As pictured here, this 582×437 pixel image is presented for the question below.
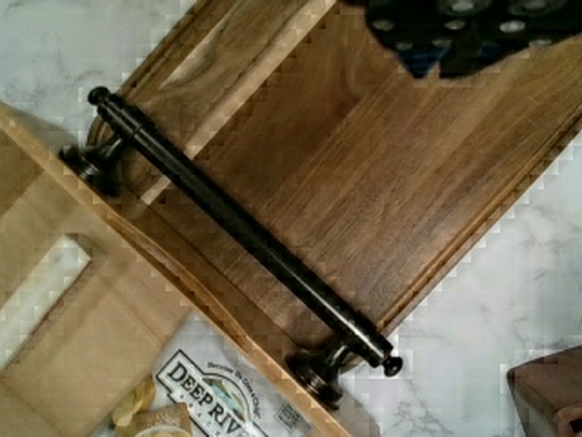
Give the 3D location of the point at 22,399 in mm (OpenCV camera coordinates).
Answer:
(-221, 150, 482)

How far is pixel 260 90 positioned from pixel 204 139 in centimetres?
6.3

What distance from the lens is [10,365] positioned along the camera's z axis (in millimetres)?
486

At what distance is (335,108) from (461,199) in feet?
0.42

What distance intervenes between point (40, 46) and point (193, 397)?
34.0 cm

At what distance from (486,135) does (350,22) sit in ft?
0.48

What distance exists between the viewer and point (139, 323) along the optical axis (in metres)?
0.47

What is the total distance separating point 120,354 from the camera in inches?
18.61

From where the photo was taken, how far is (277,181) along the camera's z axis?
0.47m

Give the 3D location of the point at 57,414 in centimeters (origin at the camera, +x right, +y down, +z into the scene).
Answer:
(-19.1, 16.1, 47.8)

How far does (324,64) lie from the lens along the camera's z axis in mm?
468

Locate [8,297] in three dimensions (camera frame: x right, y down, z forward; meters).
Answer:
(-0.236, 0.066, 0.489)

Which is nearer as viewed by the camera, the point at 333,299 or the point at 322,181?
the point at 333,299

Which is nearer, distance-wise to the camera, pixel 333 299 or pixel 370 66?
pixel 333 299

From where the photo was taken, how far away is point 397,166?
0.46 metres

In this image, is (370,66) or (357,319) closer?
(357,319)

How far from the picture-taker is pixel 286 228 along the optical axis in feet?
1.54

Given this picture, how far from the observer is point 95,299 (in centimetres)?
47.8

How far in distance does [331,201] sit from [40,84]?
284mm

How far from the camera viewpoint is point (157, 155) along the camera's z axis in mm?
416

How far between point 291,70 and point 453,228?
0.19m
